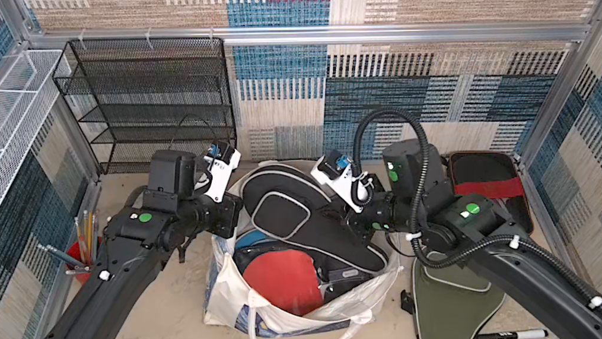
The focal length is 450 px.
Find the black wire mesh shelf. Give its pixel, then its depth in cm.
(165, 98), 111.7 cm
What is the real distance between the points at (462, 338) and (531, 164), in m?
0.609
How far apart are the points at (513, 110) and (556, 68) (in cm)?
13.4
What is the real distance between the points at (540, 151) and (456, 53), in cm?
39.0
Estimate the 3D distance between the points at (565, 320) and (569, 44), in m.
0.800
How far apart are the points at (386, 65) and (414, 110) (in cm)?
16.2
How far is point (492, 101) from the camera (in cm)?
113.8
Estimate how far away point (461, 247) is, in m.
0.523
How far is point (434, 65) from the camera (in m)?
1.049
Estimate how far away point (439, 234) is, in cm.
52.9
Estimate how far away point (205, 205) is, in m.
0.689
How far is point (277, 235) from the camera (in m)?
0.822
